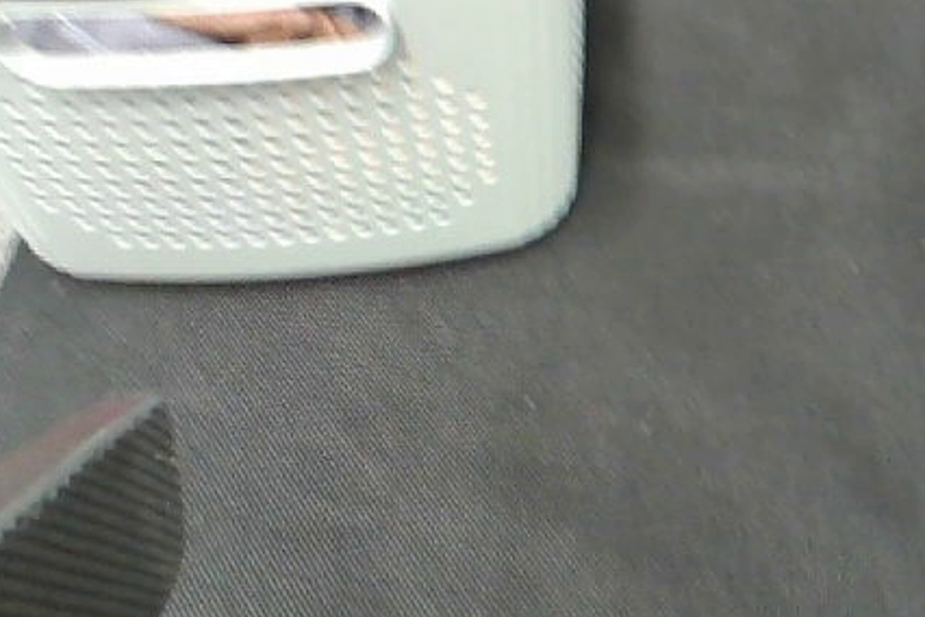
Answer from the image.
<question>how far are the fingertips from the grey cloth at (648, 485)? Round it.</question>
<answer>About 28 cm from the grey cloth at (648, 485).</answer>
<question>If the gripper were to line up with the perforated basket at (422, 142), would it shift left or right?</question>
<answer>Should be left.</answer>
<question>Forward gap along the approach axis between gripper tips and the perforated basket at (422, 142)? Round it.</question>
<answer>27 cm from the fingertips.</answer>
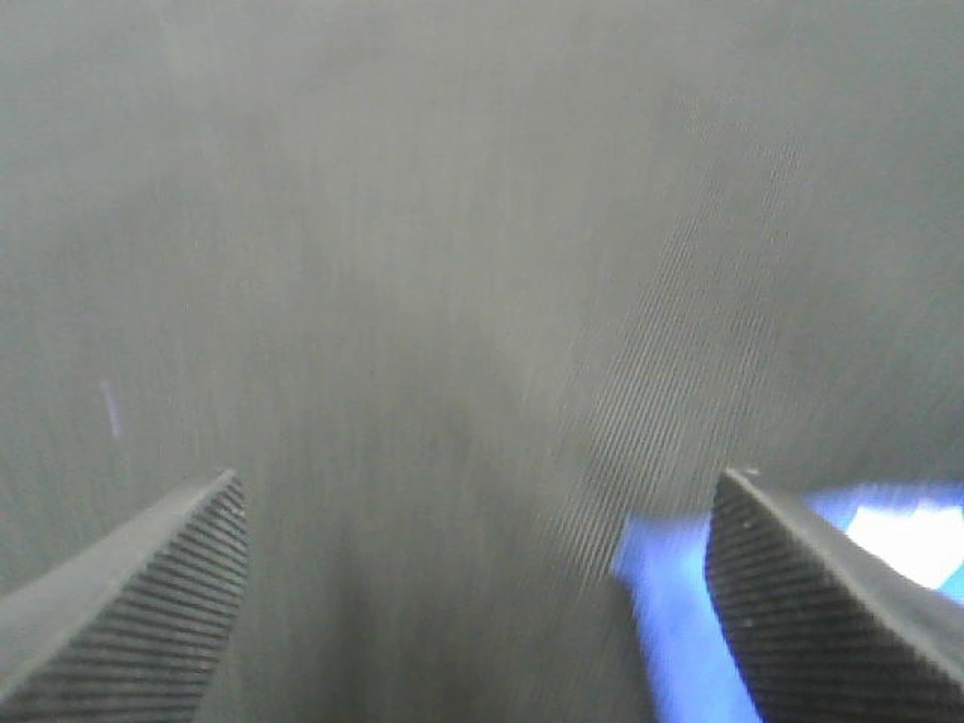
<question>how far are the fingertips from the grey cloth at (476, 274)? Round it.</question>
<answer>About 22 cm from the grey cloth at (476, 274).</answer>
